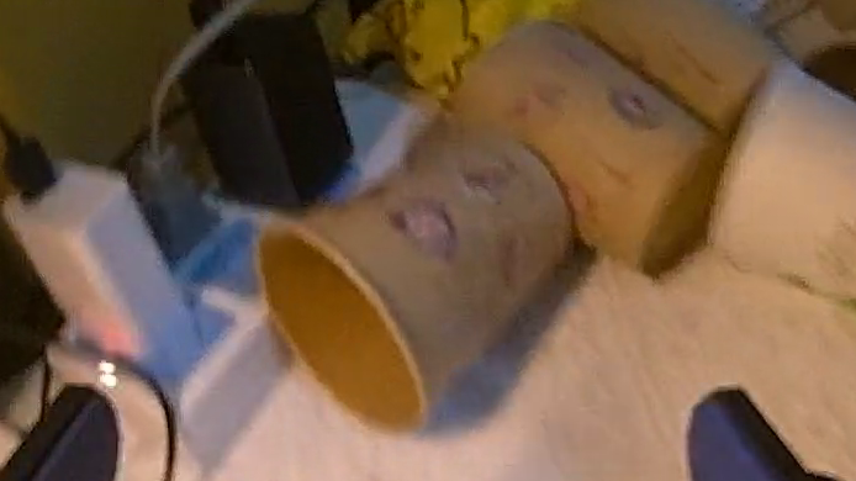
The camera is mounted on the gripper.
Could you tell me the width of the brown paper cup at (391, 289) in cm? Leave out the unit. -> 5.6
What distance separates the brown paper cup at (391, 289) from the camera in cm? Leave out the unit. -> 18.3
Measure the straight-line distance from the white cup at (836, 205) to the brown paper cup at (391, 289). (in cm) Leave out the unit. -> 12.4
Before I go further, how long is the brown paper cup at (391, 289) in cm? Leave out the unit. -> 9.4
